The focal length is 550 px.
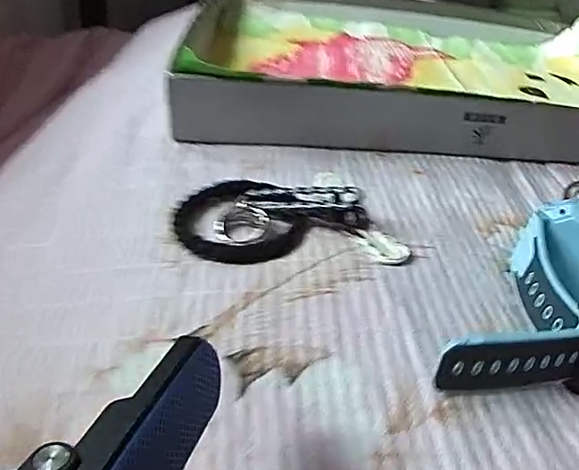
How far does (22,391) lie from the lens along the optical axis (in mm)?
159

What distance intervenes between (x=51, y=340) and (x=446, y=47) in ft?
1.30

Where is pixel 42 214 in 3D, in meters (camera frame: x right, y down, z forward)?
(-0.118, -0.007, 0.242)

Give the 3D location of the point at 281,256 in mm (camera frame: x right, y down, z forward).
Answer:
(-3, 8, 199)

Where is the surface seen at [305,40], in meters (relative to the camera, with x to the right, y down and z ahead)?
(0.008, -0.151, 0.415)

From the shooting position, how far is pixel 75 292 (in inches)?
7.63

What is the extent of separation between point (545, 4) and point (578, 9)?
495 mm

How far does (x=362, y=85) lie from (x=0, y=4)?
845 mm

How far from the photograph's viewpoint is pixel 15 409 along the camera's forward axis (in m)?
0.15

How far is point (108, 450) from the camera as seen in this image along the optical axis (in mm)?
80

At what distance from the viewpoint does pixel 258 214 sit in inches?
8.75

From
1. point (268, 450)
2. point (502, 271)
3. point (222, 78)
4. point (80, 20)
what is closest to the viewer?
point (268, 450)

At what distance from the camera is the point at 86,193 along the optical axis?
9.90 inches

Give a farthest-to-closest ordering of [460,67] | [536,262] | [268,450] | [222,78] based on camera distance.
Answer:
[460,67] → [222,78] → [536,262] → [268,450]

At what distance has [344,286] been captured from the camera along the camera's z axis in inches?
7.23

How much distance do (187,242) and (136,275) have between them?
25mm

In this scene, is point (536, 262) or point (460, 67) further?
point (460, 67)

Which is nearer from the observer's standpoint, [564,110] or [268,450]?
[268,450]

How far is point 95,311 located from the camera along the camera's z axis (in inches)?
7.22

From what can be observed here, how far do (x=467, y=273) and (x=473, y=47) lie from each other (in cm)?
33.1

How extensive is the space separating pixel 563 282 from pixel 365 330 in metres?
0.06

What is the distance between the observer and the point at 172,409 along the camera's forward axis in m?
0.10

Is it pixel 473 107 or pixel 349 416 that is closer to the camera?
pixel 349 416
